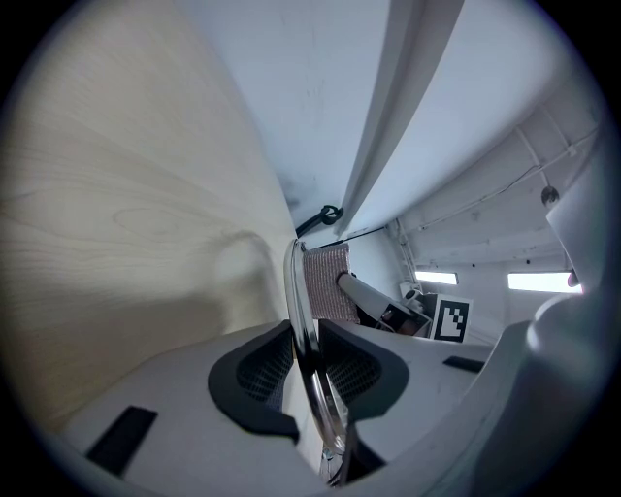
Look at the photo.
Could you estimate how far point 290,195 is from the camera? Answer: Approx. 4.3 feet.
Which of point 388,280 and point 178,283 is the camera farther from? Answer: Point 388,280.
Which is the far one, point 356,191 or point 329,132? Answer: Point 356,191.
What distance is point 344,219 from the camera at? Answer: Approx. 8.5 feet.
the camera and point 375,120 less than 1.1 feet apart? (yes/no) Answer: No.
